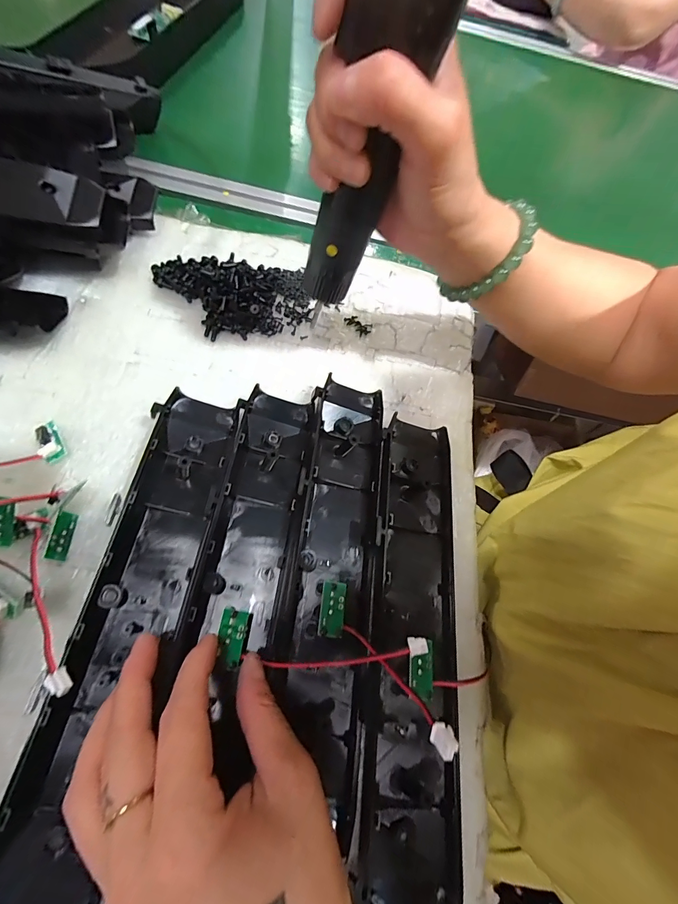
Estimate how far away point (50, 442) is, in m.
0.245
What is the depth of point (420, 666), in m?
0.210
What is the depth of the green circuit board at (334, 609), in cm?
22.0
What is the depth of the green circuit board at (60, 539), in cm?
22.8
